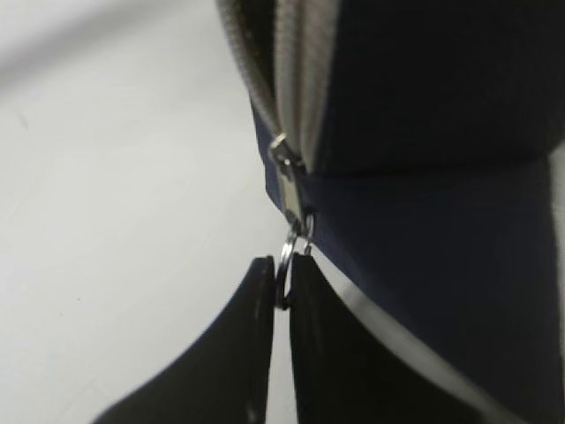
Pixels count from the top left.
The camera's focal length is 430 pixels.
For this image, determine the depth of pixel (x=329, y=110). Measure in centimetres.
7 cm

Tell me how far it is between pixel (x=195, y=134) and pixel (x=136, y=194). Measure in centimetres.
5 cm

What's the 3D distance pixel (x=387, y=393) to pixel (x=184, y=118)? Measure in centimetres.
23 cm

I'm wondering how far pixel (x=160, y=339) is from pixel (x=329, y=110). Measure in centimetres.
14 cm

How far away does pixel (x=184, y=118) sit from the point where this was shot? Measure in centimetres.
27 cm

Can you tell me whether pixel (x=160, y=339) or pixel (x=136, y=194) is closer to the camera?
Pixel (x=160, y=339)

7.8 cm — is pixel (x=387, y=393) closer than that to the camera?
Yes

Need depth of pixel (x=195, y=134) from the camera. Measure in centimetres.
26 cm

